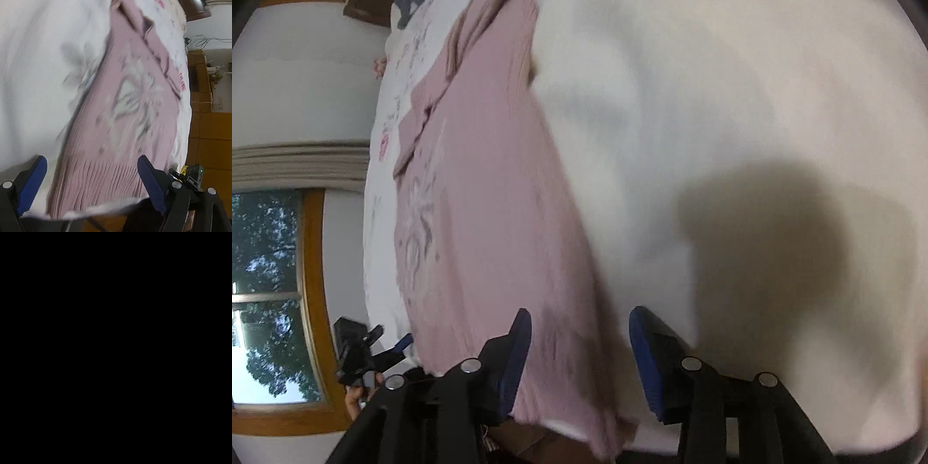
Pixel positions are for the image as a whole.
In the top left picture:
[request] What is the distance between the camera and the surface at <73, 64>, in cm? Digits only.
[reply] 13.1
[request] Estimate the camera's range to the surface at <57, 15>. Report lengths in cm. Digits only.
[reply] 11.0
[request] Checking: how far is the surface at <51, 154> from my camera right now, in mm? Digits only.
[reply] 118
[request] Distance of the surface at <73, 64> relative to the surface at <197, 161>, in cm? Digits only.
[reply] 188.7
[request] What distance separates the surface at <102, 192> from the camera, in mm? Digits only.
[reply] 194
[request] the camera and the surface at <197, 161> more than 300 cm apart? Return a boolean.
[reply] false
